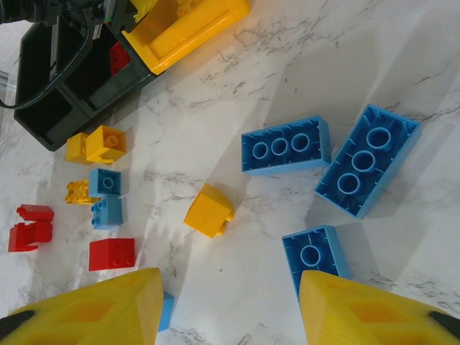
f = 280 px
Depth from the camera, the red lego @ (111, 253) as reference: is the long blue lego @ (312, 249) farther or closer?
closer
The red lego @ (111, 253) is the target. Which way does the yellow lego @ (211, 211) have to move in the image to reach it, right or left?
left
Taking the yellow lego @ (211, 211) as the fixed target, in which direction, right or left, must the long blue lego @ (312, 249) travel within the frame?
left
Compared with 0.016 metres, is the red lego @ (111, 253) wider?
yes
